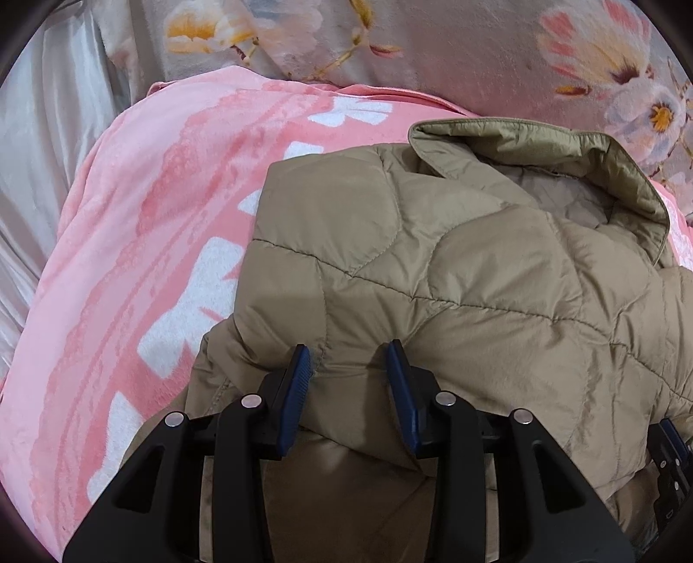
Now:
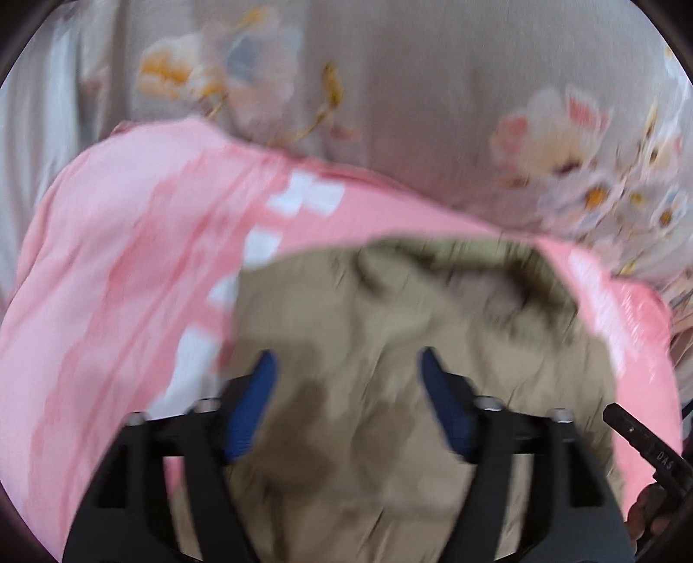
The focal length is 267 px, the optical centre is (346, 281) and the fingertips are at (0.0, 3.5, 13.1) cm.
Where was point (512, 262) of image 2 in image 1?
[589, 150]
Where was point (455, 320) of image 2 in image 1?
[534, 212]
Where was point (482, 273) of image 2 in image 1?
[558, 175]
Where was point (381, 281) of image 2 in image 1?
[436, 163]
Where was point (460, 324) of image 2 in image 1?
[540, 215]
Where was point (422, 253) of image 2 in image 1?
[483, 132]
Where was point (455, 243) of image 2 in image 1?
[521, 122]
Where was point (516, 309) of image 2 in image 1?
[601, 223]
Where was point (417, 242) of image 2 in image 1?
[475, 121]
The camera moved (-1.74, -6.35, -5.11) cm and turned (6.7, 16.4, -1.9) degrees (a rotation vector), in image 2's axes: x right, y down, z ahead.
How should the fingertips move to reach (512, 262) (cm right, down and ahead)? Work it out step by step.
Same point in image 1: (589, 150)
Lens distortion: too large to triangulate
Estimated depth ≈ 27.0 cm
Right of the camera ≈ 19.5 cm
Down from the camera ≈ -2.2 cm
From the fingertips = (right, down, depth) - fingertips = (19.5, -2.2, 27.0) - (0.0, 3.5, 13.1) = (19.5, -5.7, 13.9) cm
Between the fingers? no
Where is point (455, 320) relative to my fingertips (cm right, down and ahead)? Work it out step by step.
Same point in image 1: (534, 212)
Lens distortion: too large to triangulate
Estimated depth ≈ 24.0 cm
Right of the camera ≈ 10.5 cm
Down from the camera ≈ 3.8 cm
From the fingertips = (right, down, depth) - fingertips = (10.5, 3.8, 24.0) - (0.0, 3.5, 13.1) = (10.5, 0.3, 10.9) cm
Between the fingers? no
